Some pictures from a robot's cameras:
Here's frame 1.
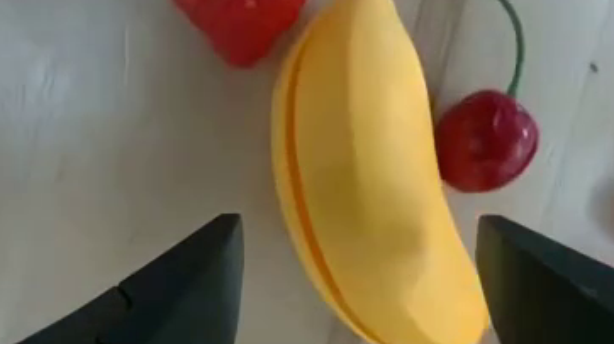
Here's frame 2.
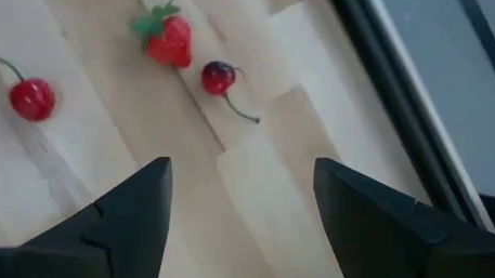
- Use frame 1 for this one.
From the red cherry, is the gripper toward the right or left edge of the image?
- left
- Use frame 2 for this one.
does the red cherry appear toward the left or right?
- left
